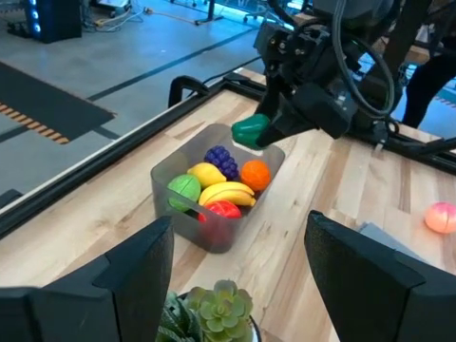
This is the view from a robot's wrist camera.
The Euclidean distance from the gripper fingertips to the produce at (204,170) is 38.3 centimeters.
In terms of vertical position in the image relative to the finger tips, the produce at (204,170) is further up.
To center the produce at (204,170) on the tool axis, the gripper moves 1.9 centimeters left and 10.7 centimeters down.
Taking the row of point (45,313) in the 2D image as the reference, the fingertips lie above it.
